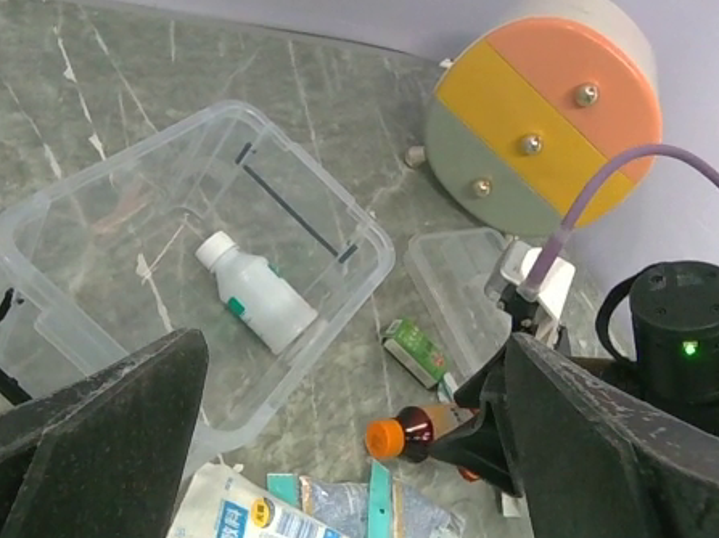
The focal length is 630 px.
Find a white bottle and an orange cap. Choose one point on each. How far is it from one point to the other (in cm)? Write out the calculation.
White bottle: at (256, 294), depth ~ 46.8 cm
Orange cap: at (385, 434), depth ~ 47.5 cm
Difference in the image plane ~ 14.2 cm
Depth difference = 47.5 - 46.8 = 0.7 cm
Straight-line distance = sqrt(difference in the image plane**2 + depth difference**2) = sqrt(14.2**2 + 0.7**2) = 14.2 cm
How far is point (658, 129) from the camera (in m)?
0.616
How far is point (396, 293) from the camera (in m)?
0.616
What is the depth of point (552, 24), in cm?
59.4
